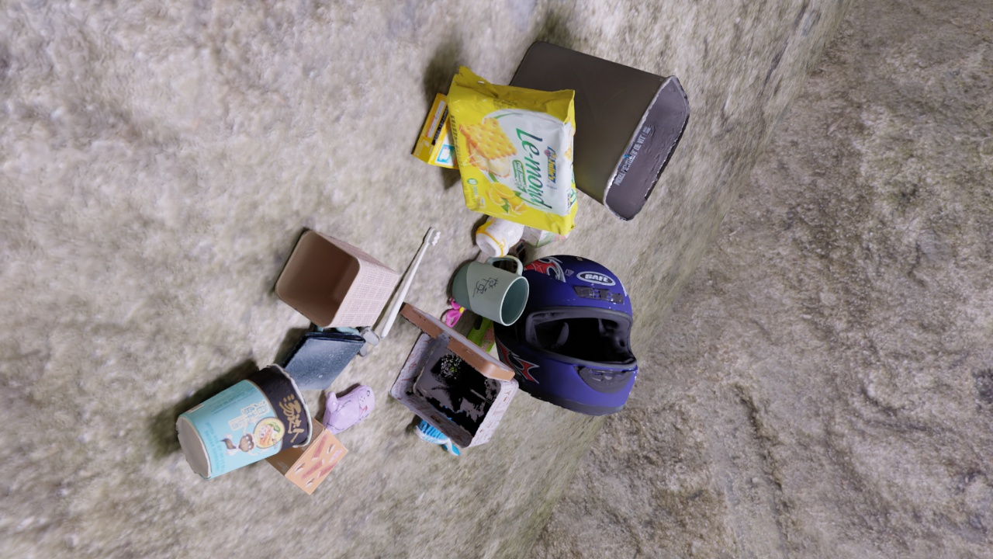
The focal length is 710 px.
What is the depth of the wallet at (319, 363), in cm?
93.8
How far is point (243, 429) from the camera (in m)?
0.765
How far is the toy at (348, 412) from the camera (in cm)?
106.9
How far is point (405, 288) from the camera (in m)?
1.036
